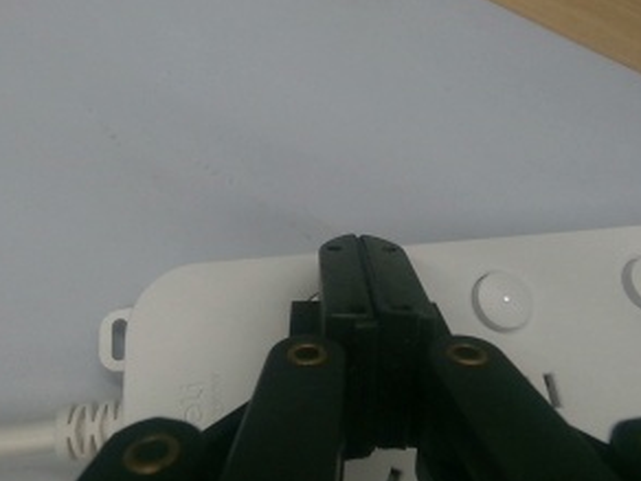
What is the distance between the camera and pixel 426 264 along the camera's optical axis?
0.12 m

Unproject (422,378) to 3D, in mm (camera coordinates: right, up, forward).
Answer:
(15, -21, 73)

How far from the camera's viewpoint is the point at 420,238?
0.16m

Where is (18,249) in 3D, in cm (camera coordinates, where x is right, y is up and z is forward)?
(-9.1, -0.3, 14.0)

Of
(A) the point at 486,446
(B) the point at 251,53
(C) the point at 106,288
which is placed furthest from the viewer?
(B) the point at 251,53

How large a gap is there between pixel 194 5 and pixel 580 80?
165mm

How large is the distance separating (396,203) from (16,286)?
122 millimetres

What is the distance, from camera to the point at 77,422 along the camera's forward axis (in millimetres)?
107

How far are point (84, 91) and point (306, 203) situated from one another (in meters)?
0.09

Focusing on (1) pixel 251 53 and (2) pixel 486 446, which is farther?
(1) pixel 251 53

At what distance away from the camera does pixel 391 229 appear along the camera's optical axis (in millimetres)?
163

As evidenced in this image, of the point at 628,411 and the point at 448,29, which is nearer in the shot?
the point at 628,411

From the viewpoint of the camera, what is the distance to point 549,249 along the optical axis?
131mm

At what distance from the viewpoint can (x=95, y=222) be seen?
0.483 ft

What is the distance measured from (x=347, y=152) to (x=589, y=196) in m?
0.09

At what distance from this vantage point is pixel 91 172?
0.15 m

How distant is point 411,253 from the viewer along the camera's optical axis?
125 millimetres

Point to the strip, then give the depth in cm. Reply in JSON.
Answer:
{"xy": [606, 345], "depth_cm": 12.2}
